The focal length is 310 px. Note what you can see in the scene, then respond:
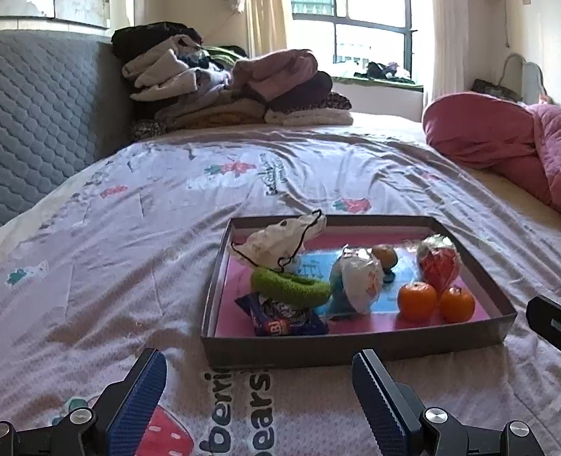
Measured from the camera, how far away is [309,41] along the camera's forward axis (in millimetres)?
3037

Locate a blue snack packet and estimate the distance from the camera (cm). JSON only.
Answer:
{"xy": [282, 320], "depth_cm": 24.2}

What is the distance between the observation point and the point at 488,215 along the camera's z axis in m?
0.51

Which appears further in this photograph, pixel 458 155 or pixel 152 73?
pixel 152 73

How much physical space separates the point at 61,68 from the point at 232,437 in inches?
46.55

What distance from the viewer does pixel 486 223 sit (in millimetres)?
481

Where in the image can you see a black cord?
(301, 244)

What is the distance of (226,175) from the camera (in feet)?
2.12

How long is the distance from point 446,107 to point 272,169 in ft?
2.10

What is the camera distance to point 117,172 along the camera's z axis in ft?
2.33

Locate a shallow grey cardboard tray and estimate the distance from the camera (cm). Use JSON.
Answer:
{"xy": [347, 348], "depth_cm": 22.7}

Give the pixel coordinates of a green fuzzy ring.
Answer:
(290, 287)

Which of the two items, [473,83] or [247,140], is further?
[473,83]

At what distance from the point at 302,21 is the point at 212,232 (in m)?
3.45

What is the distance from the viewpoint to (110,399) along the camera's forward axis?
0.07 metres

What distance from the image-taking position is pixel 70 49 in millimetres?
823

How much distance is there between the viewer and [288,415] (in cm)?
19.0

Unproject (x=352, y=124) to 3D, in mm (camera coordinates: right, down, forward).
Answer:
(323, -470, 1307)

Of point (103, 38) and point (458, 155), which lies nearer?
point (458, 155)

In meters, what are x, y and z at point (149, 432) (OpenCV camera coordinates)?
(-0.092, 0.141, 0.167)

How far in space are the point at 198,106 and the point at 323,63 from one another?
232.4 centimetres
